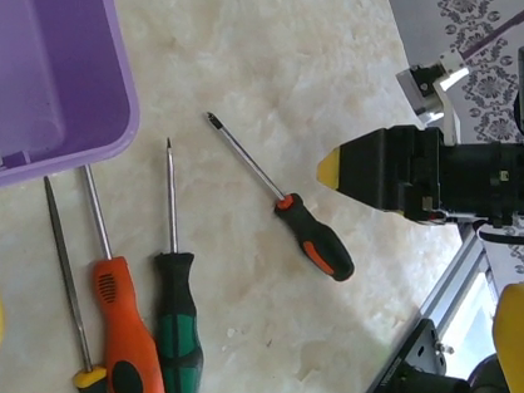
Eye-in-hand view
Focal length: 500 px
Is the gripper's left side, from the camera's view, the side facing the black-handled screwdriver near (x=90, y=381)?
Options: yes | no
yes
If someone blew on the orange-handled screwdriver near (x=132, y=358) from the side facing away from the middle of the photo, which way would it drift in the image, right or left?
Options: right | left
right
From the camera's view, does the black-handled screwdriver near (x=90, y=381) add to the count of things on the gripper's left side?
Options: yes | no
yes
